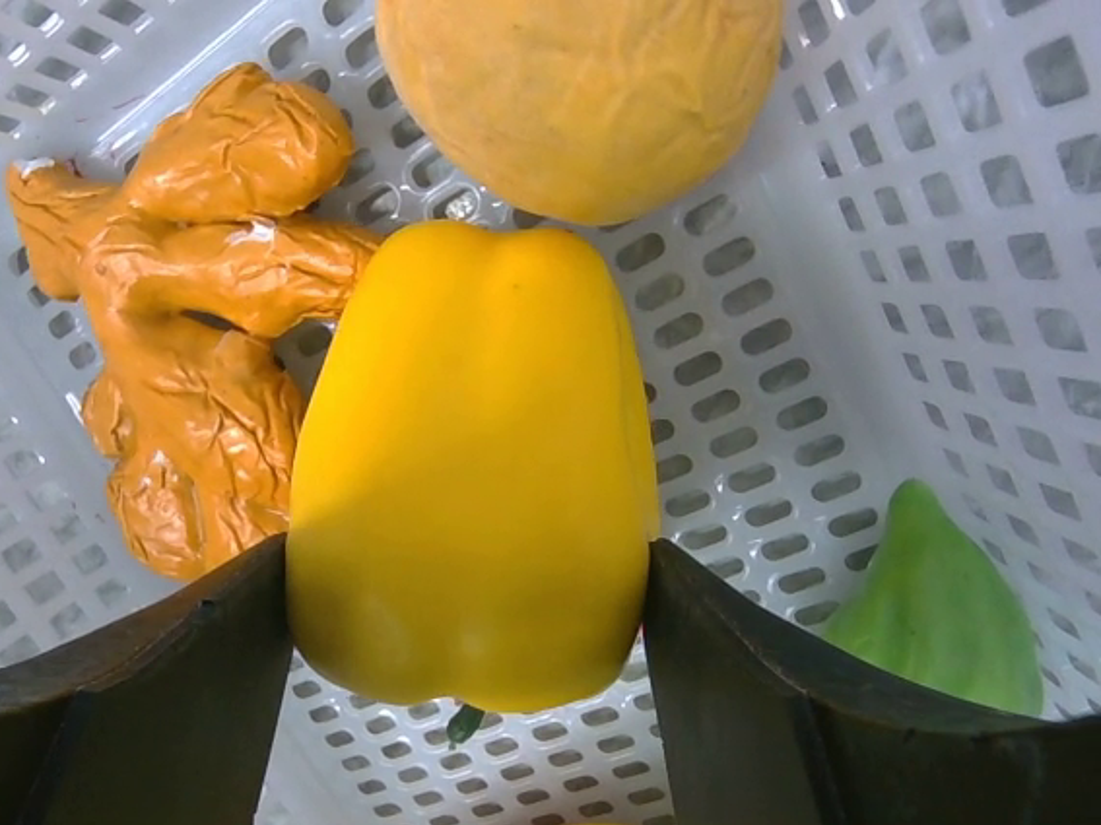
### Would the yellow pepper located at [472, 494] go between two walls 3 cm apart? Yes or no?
no

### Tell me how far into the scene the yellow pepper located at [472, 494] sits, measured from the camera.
119 mm, roughly.

